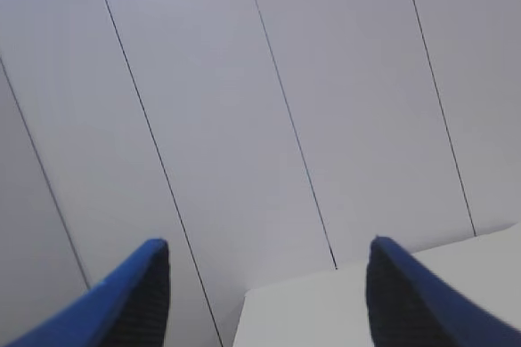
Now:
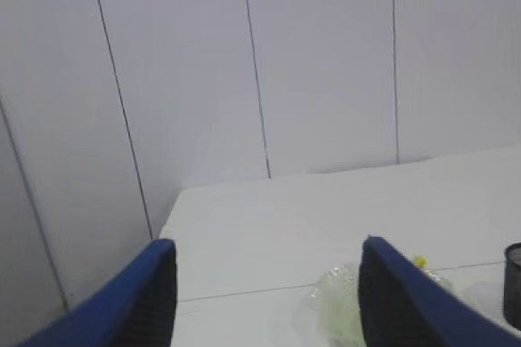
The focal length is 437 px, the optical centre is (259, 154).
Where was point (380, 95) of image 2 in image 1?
[440, 166]
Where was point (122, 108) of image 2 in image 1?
[179, 216]
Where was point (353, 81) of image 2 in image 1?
[407, 156]
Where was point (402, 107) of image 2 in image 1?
[466, 175]
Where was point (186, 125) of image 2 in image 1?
[243, 224]
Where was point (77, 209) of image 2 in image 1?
hidden
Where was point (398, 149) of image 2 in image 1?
[472, 220]
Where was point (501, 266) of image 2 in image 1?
out of view
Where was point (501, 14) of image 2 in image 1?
out of view
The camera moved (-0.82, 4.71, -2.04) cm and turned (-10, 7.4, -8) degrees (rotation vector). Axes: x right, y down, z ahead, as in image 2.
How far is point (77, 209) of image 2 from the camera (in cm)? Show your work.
Match in image 1: hidden, so can't triangulate
Depth by eye ≈ 140.4 cm
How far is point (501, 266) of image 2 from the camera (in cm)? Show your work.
Match in image 1: out of view, so can't triangulate
Depth by eye ≈ 78.4 cm
